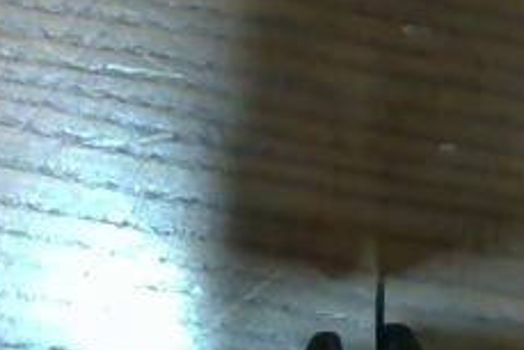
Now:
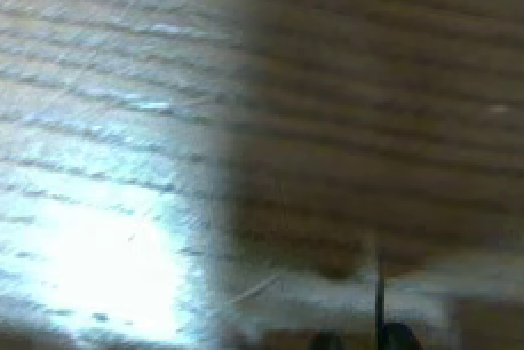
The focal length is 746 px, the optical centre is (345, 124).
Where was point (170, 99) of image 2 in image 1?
[125, 137]
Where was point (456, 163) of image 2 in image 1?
[407, 200]
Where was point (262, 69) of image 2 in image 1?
[216, 109]
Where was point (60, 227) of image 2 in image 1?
[16, 262]
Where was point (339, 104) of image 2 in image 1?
[292, 142]
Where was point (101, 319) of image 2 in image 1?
out of view
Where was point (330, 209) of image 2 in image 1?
[283, 245]
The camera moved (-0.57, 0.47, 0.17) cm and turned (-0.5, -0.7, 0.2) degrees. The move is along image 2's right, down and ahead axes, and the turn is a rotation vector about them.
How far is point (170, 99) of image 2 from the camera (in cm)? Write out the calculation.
In image 1: (125, 137)
Lens distortion: small
Corrected for the turn = (125, 137) rotated by (0.5, 0.7, -0.2) degrees = (135, 131)
Shift in x = 135 - 170 = -35 px
Pixels from centre = 135 - 345 = -210 px
Depth = (focal length × move right - pixels from centre × move ahead) / shift = (746 × (-0.57) - (-210) × 0.17) / (-35) = (-425.22 - (-35.7)) / (-35) = -389.52 / (-35) = 11.1 cm
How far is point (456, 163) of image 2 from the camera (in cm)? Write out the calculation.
In image 1: (407, 200)
Lens distortion: small
Corrected for the turn = (407, 200) rotated by (0.5, 0.7, -0.2) degrees = (416, 193)
Shift in x = 416 - 456 = -40 px
Pixels from centre = 416 - 345 = 71 px
Depth = (focal length × move right - pixels from centre × move ahead) / shift = (746 × (-0.57) - 71 × 0.17) / (-40) = (-425.22 - 12.07) / (-40) = -437.29 / (-40) = 10.9 cm
